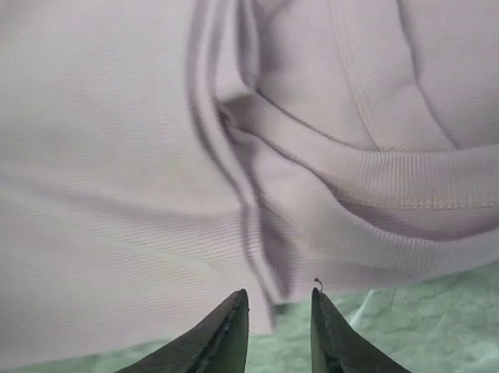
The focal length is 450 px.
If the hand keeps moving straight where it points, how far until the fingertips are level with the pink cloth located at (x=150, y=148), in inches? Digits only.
3.0
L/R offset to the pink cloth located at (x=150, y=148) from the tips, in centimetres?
5.8 to the left
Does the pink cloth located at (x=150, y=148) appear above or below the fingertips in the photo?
above
